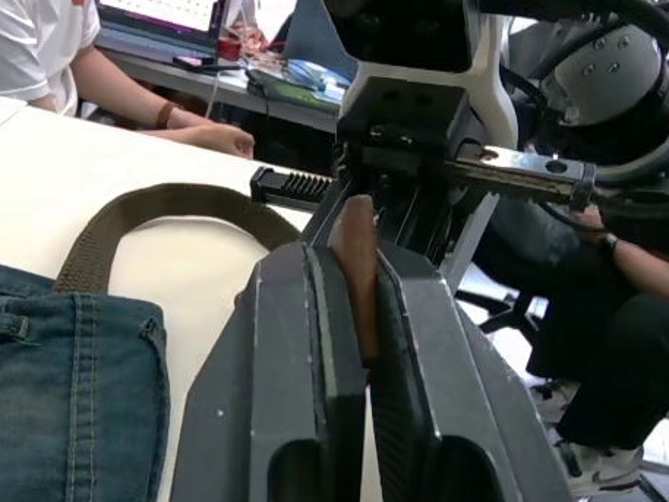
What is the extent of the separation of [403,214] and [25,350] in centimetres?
22.5

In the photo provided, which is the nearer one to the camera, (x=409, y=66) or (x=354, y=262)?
(x=354, y=262)

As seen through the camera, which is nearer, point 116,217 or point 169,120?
point 116,217

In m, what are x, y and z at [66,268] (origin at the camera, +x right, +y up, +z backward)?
(-0.173, -0.011, -0.366)

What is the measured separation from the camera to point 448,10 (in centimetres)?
14.7

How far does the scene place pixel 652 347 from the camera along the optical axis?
971 millimetres

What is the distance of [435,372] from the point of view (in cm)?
6.3

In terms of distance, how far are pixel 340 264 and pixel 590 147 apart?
9.25 inches

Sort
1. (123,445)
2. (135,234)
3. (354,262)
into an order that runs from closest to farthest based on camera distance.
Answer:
1. (354,262)
2. (123,445)
3. (135,234)

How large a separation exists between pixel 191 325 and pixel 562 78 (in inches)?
9.95

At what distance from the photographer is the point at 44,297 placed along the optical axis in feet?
1.08

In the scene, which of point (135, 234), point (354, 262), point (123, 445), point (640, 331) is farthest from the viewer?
point (640, 331)

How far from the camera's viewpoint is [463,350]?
2.61 inches

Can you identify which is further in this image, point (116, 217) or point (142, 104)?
point (142, 104)

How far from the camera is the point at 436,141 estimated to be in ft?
0.56

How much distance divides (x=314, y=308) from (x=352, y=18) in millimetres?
119

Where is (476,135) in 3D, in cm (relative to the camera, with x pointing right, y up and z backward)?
(4.7, 3.9, -19.5)

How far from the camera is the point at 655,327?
0.97 meters

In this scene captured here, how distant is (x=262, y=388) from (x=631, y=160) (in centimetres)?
27.2

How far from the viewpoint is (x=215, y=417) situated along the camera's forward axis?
61mm

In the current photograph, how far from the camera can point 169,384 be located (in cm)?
30.0

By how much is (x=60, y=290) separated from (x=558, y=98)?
0.29 m

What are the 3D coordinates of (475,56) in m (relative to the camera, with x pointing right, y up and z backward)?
(0.041, 0.057, -0.170)
